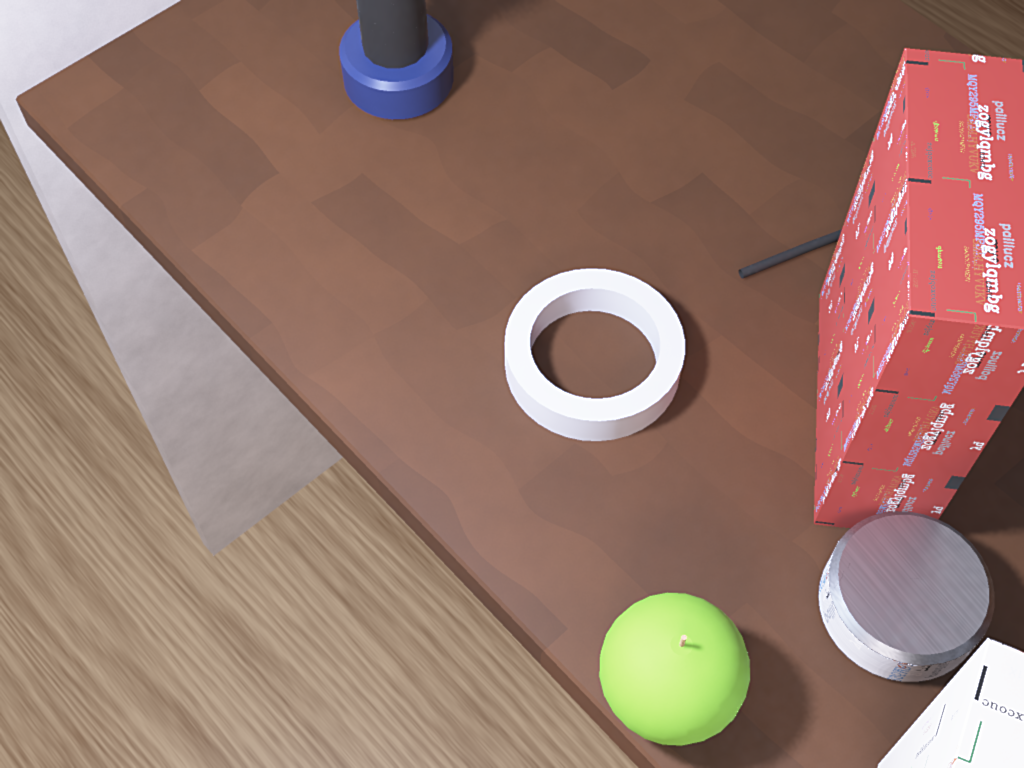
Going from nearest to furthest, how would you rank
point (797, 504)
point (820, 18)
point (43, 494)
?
1. point (797, 504)
2. point (820, 18)
3. point (43, 494)

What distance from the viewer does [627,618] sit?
2.194ft

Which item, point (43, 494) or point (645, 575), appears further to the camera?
point (43, 494)

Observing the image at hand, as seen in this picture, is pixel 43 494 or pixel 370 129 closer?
pixel 370 129

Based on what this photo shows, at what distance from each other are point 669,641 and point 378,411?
23.5 cm

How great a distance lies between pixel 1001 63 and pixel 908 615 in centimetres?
27.5

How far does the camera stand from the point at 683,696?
642 millimetres

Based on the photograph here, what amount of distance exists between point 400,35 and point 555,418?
0.271 meters

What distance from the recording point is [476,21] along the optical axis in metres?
0.951

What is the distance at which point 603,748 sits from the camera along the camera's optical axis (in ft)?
4.756

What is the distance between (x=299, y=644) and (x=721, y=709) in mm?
931

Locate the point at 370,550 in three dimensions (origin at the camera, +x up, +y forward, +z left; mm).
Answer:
(-192, 1566, 163)

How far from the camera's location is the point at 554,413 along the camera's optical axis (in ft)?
2.515

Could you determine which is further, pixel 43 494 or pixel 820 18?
pixel 43 494

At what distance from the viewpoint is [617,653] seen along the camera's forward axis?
2.163 ft

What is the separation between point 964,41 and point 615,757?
3.847ft

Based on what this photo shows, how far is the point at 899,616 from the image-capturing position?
691 mm

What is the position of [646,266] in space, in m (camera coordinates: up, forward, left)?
(0.073, 0.845, -0.083)

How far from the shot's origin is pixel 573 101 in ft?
2.998

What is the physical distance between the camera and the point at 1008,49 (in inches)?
77.35

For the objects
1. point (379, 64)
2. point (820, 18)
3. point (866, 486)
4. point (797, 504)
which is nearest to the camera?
point (866, 486)

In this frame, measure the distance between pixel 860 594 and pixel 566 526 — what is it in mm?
162

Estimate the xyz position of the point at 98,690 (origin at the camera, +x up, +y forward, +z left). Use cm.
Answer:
(-33.4, 148.1, 45.0)
